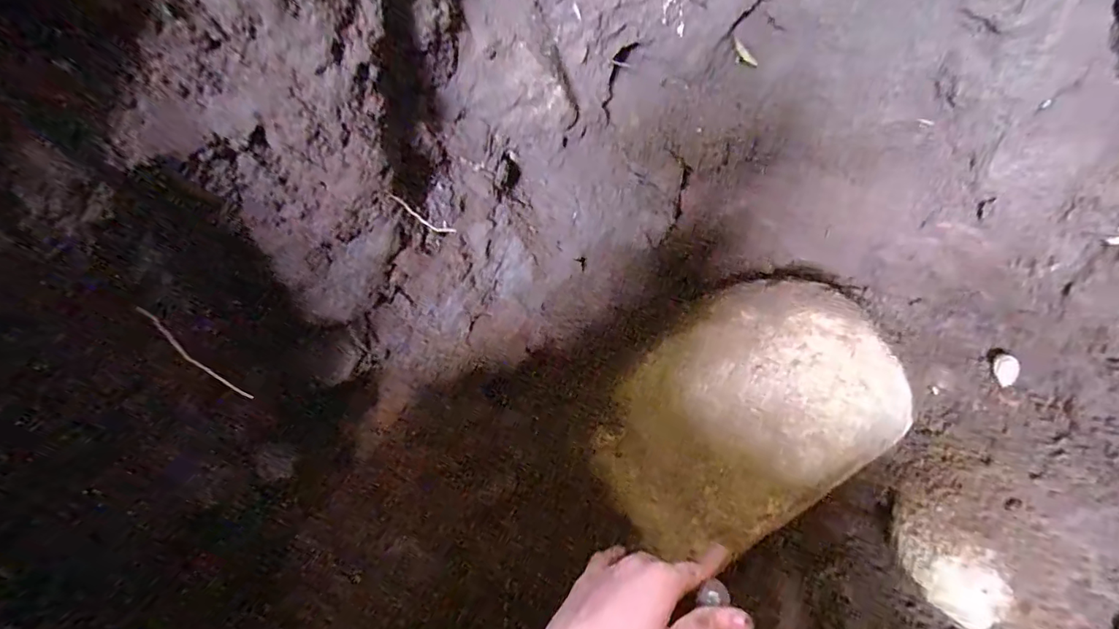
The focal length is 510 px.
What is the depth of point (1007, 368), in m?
0.494
